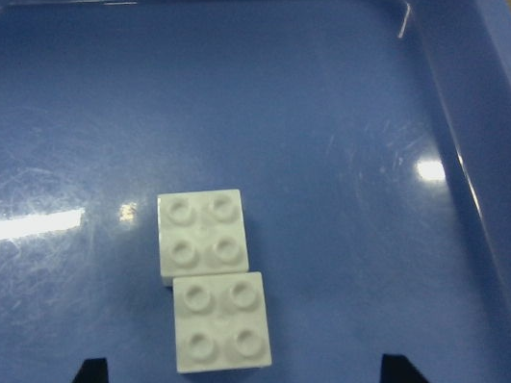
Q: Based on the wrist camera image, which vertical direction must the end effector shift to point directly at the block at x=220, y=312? up
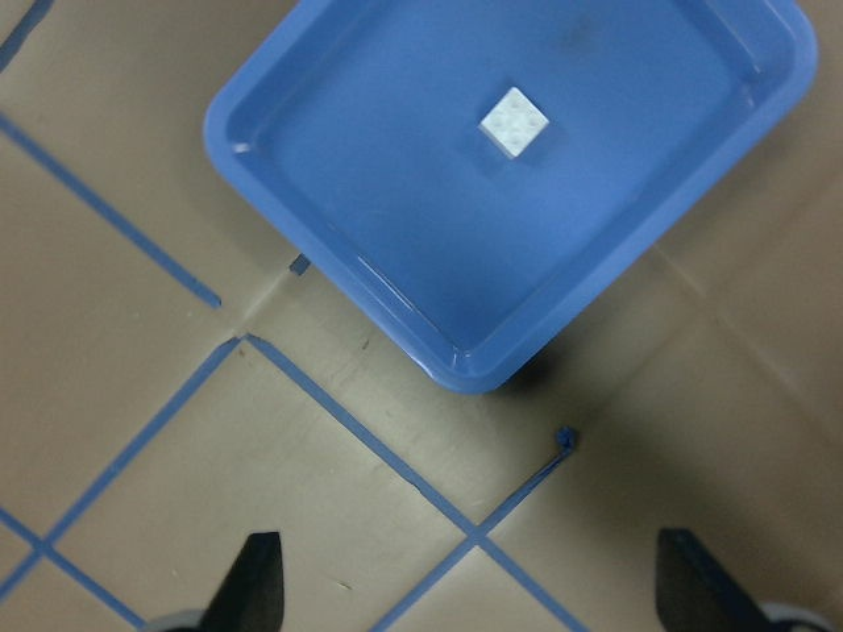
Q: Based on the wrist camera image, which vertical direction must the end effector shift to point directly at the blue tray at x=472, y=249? up
